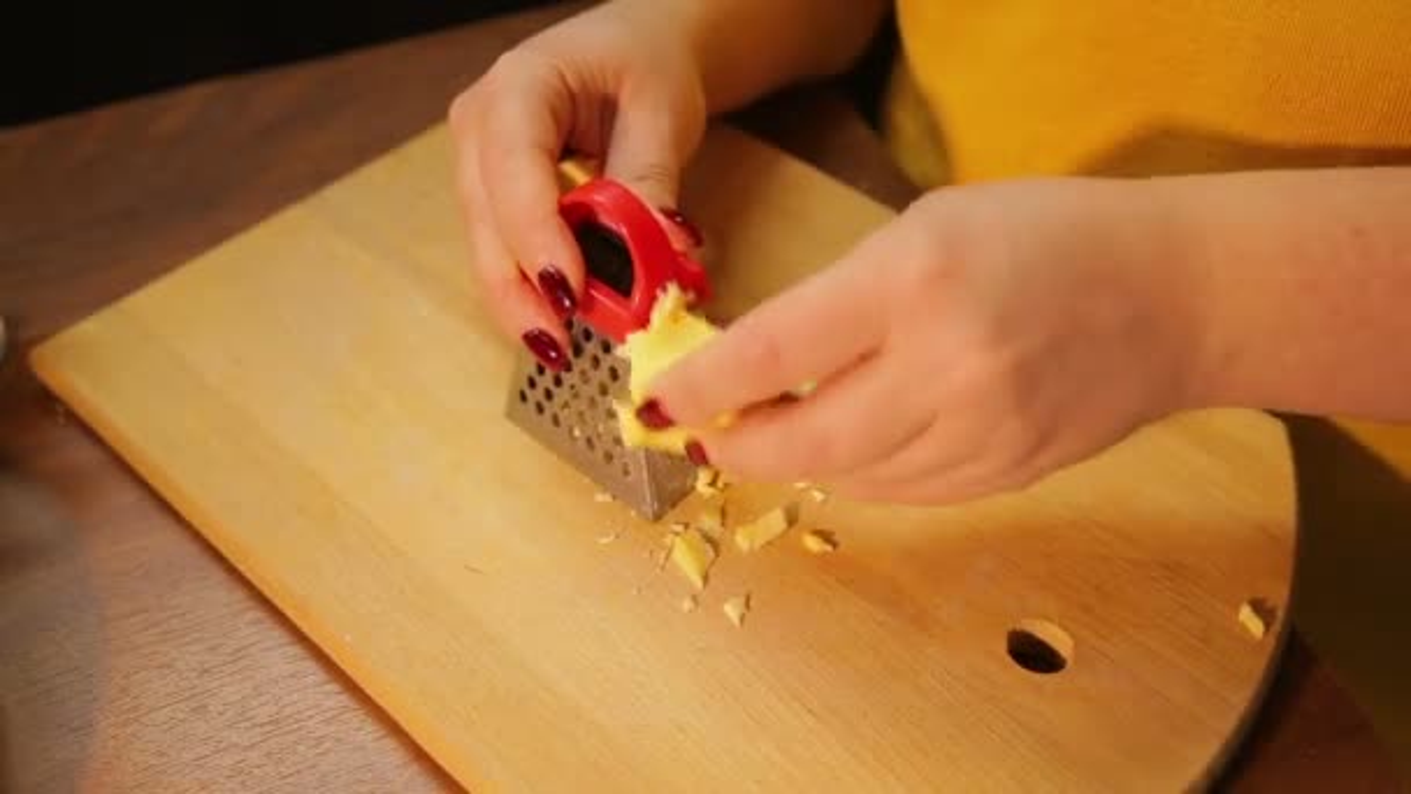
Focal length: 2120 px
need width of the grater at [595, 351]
51 millimeters
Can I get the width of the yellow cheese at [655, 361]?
32 millimeters
